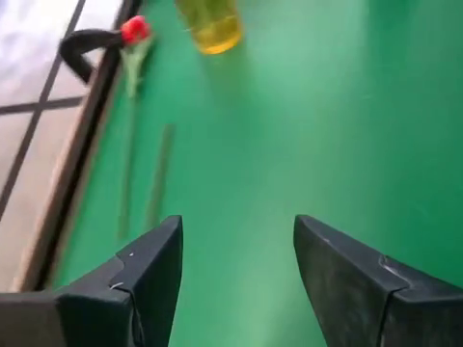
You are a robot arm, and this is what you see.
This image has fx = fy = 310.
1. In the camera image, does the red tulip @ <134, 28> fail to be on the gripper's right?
yes
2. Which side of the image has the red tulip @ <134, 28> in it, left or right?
left
